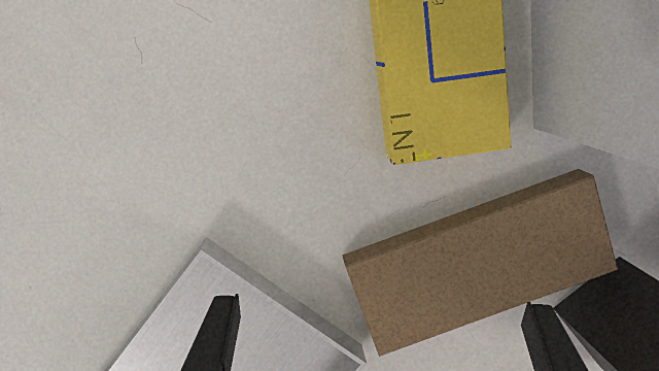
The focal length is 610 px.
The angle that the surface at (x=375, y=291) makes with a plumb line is 90 deg.
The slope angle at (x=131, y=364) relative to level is 0 deg.
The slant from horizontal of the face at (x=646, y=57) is 90 deg.
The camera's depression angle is 77 deg.
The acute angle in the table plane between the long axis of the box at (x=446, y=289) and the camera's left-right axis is 20 deg.
